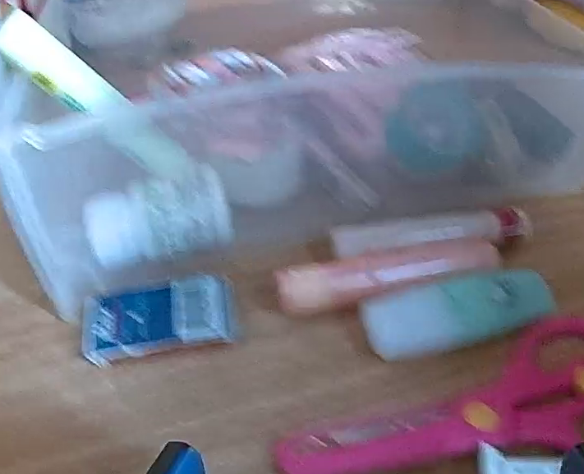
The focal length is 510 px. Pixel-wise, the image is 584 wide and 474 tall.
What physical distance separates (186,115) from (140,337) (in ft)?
0.237

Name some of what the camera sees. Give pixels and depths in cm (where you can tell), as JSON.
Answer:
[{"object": "clear plastic bin", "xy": [548, 145]}, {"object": "teal tube", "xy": [457, 311], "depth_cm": 16.0}, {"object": "blue packet", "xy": [158, 315], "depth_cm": 16.6}]

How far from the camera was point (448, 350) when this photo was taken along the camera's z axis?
0.163 meters

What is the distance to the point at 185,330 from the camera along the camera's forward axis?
161mm

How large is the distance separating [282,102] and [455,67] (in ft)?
0.195

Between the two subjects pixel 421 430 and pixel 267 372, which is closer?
pixel 421 430

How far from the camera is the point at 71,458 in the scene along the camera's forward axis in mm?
135

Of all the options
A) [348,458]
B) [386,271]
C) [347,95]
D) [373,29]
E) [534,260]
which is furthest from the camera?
[373,29]

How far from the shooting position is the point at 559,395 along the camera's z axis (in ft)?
0.476

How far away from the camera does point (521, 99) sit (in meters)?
0.173

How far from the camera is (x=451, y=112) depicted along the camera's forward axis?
16.9 cm

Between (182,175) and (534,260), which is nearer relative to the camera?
(182,175)

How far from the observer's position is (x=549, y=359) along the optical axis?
0.158 metres

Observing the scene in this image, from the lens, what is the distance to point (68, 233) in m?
0.151

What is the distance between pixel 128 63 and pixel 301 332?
0.639ft

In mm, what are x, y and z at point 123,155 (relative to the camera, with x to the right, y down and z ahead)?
(-49, -24, 140)

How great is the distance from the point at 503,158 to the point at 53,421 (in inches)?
7.74

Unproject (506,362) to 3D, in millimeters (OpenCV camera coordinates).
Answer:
(73, 42, 158)
